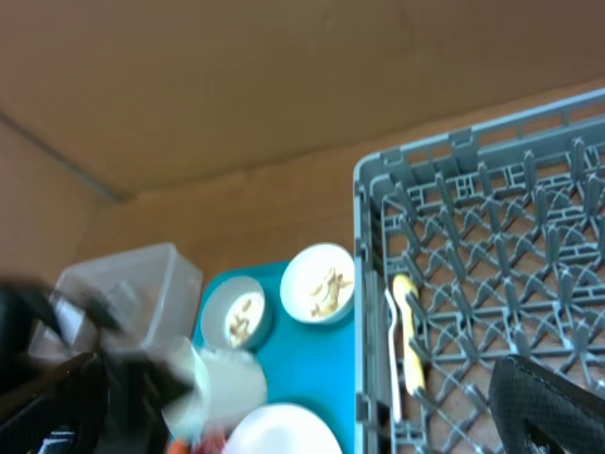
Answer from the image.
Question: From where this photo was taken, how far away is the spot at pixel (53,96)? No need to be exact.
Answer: 79 cm

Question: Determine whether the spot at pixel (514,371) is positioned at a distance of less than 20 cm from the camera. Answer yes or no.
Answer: Yes

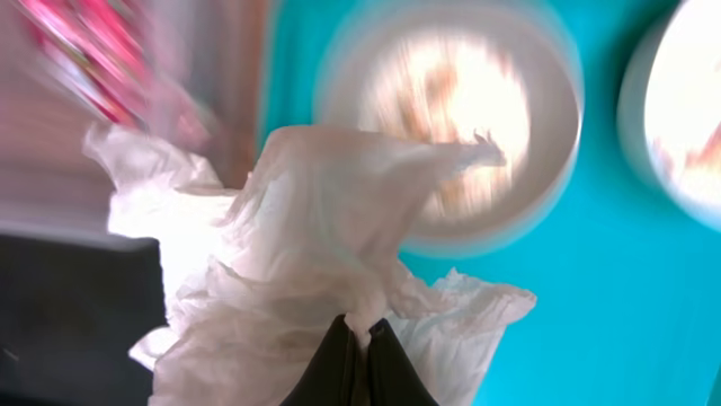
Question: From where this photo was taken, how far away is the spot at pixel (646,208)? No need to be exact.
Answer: 20 cm

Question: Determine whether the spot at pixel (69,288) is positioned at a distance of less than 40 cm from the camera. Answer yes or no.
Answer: Yes

